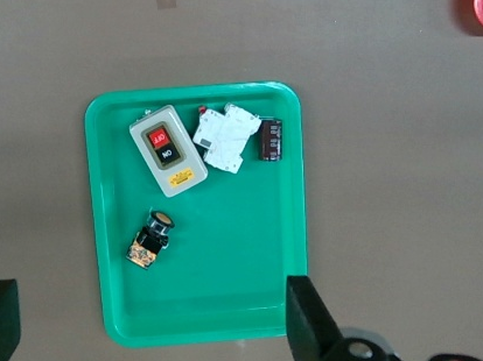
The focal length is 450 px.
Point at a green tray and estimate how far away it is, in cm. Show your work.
Position in the image: (211, 288)
Endpoints: (190, 87), (208, 342)
Size in pixels = √((208 - 190)² + (342 - 87)²) = 256 px
Physical size ≈ 32.9 cm
Distance = focal length × physical size / size in pixels = 450 × 32.9 / 256 = 57.8 cm
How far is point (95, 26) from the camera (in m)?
0.561
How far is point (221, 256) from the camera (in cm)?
59.5
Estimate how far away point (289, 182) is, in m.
0.575
